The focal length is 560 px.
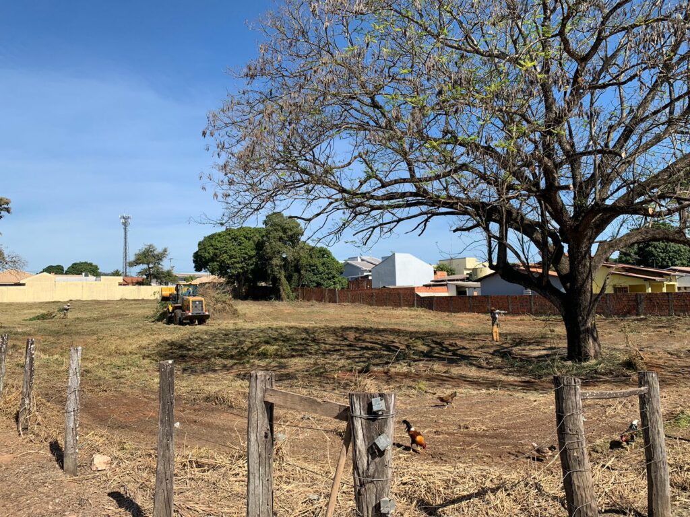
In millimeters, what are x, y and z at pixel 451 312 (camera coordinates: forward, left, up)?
(38406, -7341, -3728)

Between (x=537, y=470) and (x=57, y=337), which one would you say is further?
(x=57, y=337)

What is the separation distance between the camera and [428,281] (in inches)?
2670

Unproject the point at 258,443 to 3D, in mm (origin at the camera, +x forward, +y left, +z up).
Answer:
(3783, 586, -1257)

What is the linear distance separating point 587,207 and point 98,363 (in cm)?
1243

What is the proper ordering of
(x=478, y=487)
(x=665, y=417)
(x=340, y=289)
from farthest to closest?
(x=340, y=289), (x=665, y=417), (x=478, y=487)

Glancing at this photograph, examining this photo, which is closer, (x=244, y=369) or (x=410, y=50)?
(x=410, y=50)

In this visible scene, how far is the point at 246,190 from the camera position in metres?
12.5

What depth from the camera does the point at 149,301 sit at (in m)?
55.5

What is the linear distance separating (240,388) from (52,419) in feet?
12.1

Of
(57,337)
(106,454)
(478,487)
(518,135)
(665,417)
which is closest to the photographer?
(478,487)

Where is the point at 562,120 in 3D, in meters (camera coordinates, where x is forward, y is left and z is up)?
(10.68, -4.15, 2.63)

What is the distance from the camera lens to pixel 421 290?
51.9 m

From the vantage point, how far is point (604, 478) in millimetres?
5066

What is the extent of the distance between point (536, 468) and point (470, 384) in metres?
5.72

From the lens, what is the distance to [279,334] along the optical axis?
70.4 ft

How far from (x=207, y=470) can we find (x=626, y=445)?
4514 millimetres

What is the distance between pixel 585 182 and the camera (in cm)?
1195

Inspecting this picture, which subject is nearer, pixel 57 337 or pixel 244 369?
pixel 244 369

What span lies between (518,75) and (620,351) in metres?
8.57

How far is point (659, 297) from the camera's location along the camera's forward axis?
1107 inches

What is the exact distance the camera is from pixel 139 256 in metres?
73.5

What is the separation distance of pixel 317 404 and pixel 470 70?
8.40 meters
